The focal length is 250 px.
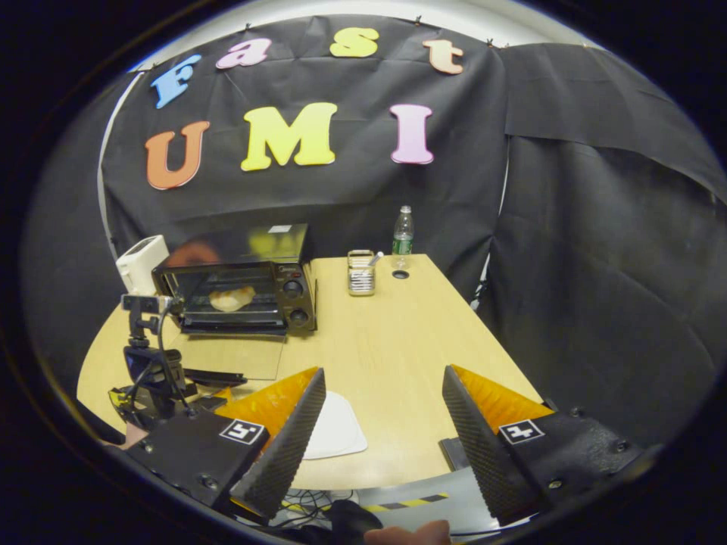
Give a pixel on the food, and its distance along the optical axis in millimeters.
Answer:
(232, 298), 474 millimeters

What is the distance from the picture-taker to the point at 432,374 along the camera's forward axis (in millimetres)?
380

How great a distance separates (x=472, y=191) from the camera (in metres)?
0.928

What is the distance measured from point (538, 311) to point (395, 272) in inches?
24.15

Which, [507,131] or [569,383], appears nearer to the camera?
[569,383]

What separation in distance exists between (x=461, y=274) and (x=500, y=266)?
7.70 inches

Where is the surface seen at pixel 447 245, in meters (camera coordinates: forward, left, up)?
(1.024, -0.368, 0.137)

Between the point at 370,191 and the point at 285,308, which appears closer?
the point at 285,308

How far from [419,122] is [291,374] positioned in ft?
3.361

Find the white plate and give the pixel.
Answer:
(336, 432)

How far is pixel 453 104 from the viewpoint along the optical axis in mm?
740

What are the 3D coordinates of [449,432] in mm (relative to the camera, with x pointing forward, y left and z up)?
(267, -121, -269)

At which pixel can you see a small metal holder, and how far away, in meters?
(360,272), 0.633 meters

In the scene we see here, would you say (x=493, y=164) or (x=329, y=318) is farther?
(x=493, y=164)

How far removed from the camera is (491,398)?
0.089 m

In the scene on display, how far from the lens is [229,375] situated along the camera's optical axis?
0.298m

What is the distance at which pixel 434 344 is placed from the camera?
17.68 inches

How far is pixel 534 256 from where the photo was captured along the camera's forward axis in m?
0.785

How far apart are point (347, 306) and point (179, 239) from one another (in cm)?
76.8

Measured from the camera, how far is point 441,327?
1.622 ft

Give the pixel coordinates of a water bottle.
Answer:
[402,233]
